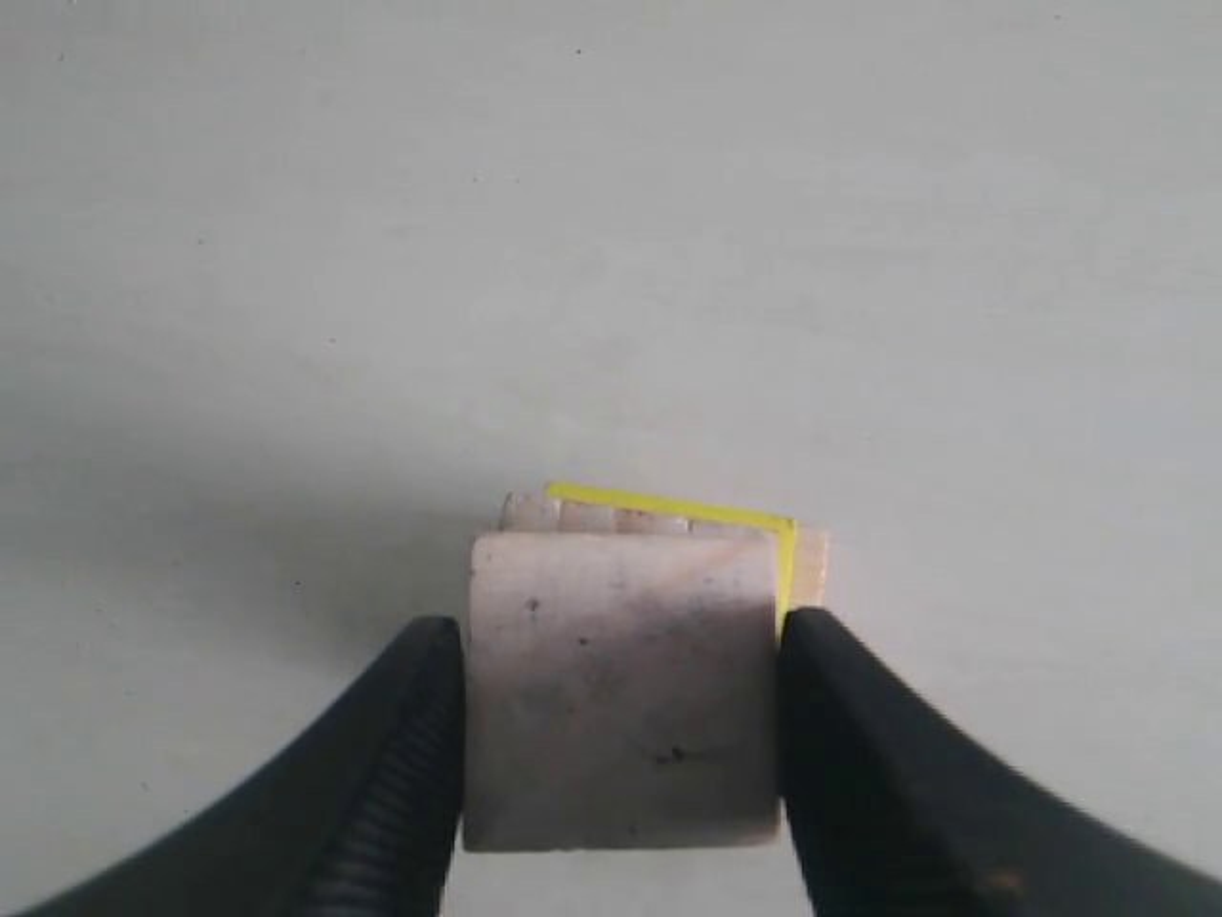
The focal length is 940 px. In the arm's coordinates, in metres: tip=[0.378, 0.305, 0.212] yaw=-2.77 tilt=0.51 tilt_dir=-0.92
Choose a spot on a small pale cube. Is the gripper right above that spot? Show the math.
Small pale cube: pixel (623, 688)
Where the gripper would land: (620, 686)
Error right in the picture ≈ 0.001 m
Error up in the picture ≈ 0.001 m
Picture right, in the arm's axes = (cos(yaw), sin(yaw)) = (cos(-2.77), sin(-2.77)) = (-0.932, -0.363)
Picture up, in the arm's axes = (-sin(yaw), cos(yaw)) = (0.363, -0.932)
Move = error right * picture right + error up * picture up = 0.001 * (-0.932, -0.363) + 0.001 * (0.363, -0.932) = (-0.001, -0.001) m
Goal = tip + move = (0.378, 0.305) + (-0.001, -0.001) = (0.377, 0.304) m
Distance to move = sqrt((-0.001)^2 + (-0.001)^2) = 0.001 m
Lined up (within 0.02 m)? 0.001 < 0.02, so yes
